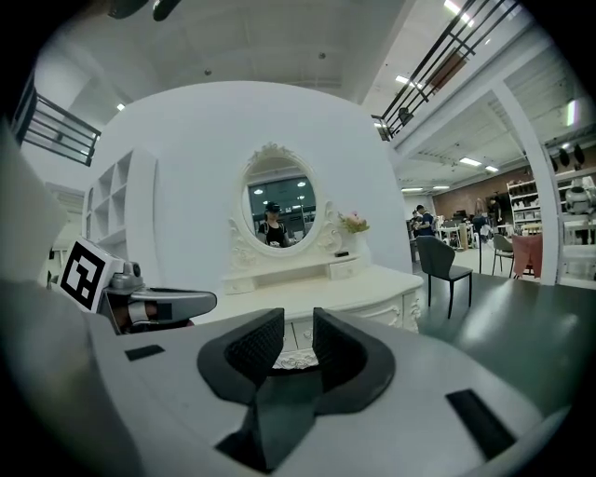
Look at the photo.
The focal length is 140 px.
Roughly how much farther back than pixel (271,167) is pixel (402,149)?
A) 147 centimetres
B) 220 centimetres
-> A) 147 centimetres
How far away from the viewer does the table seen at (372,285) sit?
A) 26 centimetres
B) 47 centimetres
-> B) 47 centimetres
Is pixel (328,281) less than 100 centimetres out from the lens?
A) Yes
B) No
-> A) Yes
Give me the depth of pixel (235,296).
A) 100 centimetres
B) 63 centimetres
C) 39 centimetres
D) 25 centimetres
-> B) 63 centimetres
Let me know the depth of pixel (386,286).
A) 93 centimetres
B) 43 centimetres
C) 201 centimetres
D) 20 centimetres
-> B) 43 centimetres
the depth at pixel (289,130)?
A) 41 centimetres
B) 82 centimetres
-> B) 82 centimetres
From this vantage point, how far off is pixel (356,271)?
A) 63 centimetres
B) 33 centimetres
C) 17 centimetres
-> A) 63 centimetres
